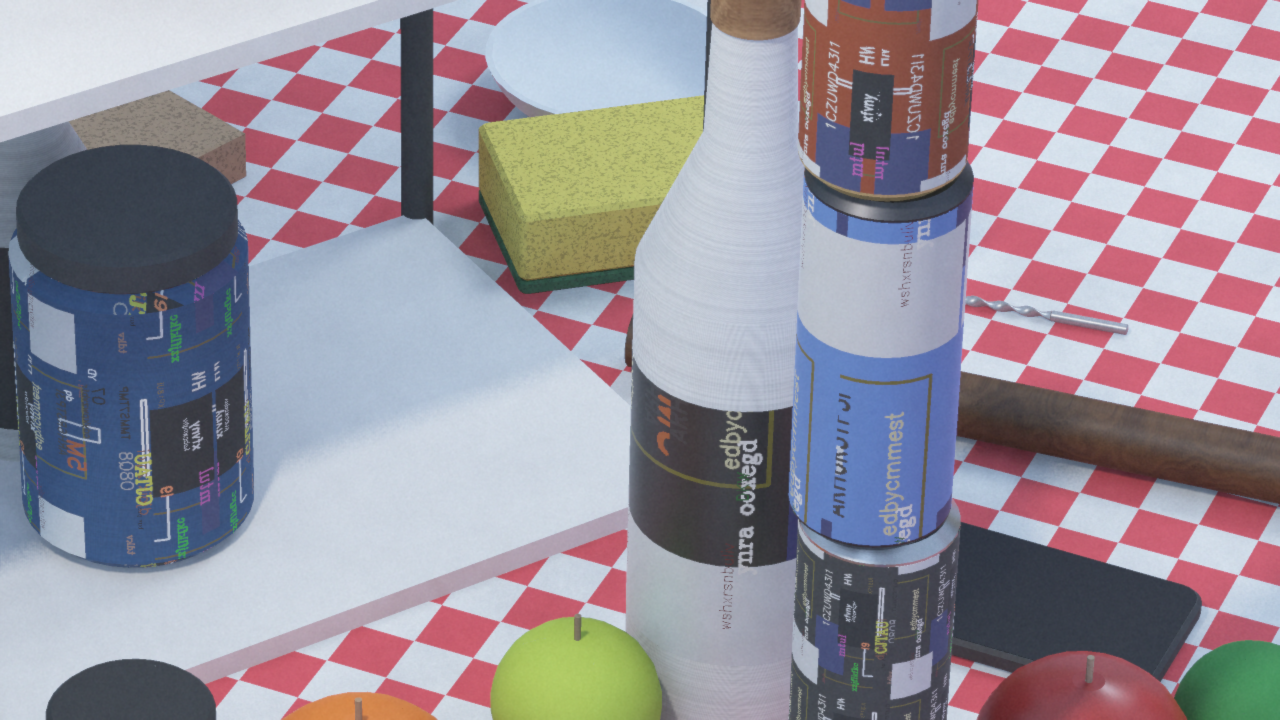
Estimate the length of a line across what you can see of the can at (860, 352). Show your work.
Real span ≈ 5.2 cm
Endpoints: (796, 349), (961, 357)
Apparent span = sqrt((961 - 796)^2 + (357 - 349)^2) = 165 px
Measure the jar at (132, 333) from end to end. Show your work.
Real span ≈ 15.5 cm
Endpoints: (122, 145), (145, 566)
Apparent span = sqrt((145 - 122)^2 + (566 - 145)^2) = 422 px
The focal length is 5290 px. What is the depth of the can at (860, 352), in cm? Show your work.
Depth = focal length * real span / apparent span = 5290 * 5.2 / 165 = 166.7 cm
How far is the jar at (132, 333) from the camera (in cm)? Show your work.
Depth = focal length * real span / apparent span = 5290 * 15.5 / 422 = 194.3 cm
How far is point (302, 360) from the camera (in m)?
2.064
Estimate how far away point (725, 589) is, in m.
1.844
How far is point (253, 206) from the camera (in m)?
2.170
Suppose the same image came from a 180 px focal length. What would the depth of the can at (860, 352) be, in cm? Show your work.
Depth = focal length * real span / apparent span = 180 * 5.2 / 165 = 5.7 cm
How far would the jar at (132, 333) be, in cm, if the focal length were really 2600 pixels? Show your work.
Depth = focal length * real span / apparent span = 2600 * 15.5 / 422 = 95.5 cm
